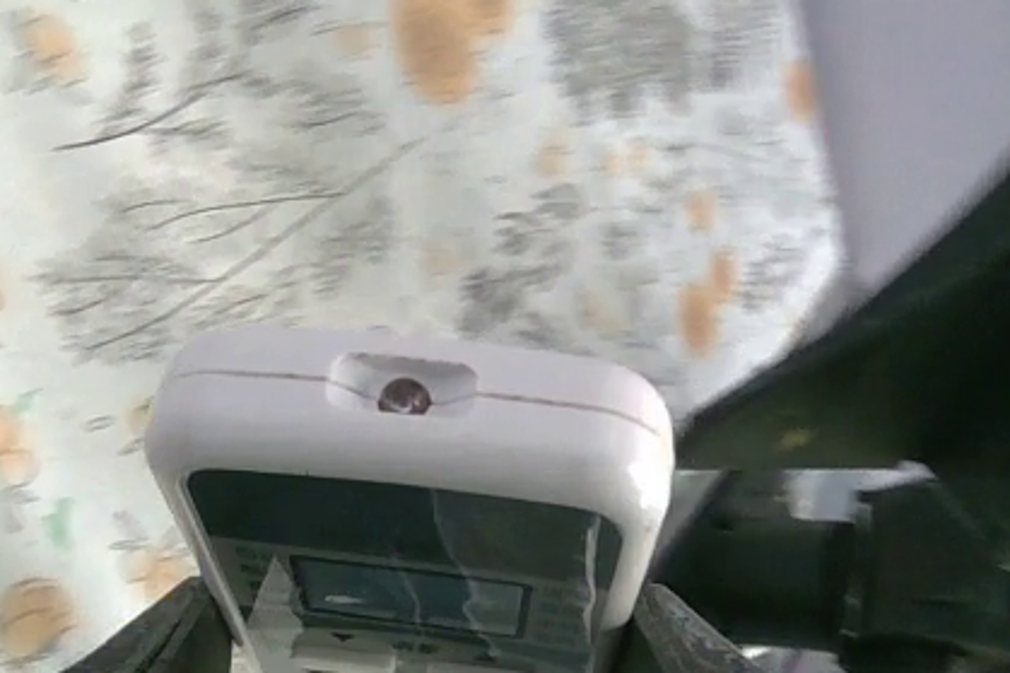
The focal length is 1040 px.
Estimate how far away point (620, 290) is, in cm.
46.0
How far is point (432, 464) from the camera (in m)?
0.102
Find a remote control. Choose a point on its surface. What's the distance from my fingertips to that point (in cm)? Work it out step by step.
Where the fingertips would meet: at (433, 607), depth ≈ 14.9 cm
Remote control: at (406, 519), depth ≈ 10.8 cm
Ahead = object depth - fingertip depth = 10.8 - 14.9 = -4.1 cm
Right of the fingertips ≈ -0.2 cm
Down from the fingertips ≈ -1.4 cm
Distance = √(ahead² + right² + down²) = √((-4.1)² + (-0.2)² + (-1.4)²) = 4.3 cm
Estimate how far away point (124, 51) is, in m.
0.260
